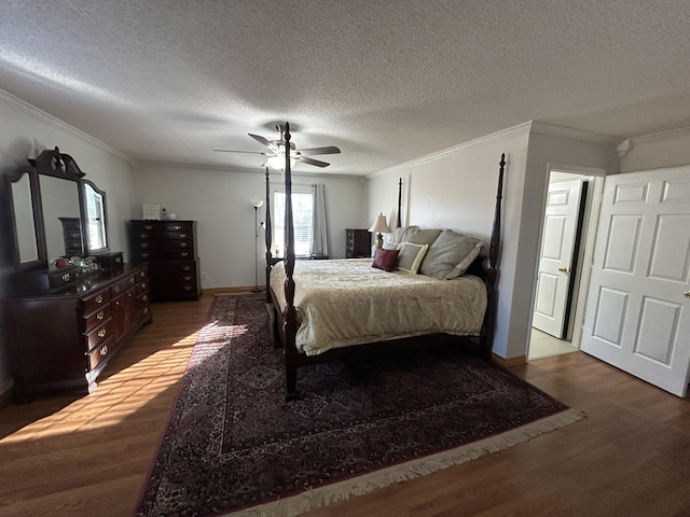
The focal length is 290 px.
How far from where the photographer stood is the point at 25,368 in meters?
2.21

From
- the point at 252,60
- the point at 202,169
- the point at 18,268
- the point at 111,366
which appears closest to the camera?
the point at 252,60

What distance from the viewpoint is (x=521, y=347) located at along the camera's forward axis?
301cm

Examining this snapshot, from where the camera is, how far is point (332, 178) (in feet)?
19.4

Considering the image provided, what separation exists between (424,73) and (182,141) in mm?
2975

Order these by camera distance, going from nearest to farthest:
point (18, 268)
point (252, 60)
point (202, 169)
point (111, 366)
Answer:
point (252, 60)
point (18, 268)
point (111, 366)
point (202, 169)

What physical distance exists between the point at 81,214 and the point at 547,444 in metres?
4.60

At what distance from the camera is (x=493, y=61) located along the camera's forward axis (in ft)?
5.36

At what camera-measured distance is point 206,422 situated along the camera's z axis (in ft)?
6.68

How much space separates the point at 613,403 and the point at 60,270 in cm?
474

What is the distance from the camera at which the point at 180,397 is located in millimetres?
2301

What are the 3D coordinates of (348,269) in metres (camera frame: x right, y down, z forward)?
(0.05, 0.14, 3.65)

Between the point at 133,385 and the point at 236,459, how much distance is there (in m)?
1.39

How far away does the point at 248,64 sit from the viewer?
5.65ft

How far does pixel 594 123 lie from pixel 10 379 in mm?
5229

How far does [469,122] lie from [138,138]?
362cm

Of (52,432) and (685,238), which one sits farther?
(685,238)

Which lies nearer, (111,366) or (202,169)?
(111,366)

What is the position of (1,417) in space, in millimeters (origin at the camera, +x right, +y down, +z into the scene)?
(-2415, 1118, 2051)

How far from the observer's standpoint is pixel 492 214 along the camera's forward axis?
10.1ft

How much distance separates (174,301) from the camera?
189 inches

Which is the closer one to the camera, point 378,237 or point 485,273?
point 485,273

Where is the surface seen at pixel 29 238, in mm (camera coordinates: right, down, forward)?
(-2569, -162, 2375)
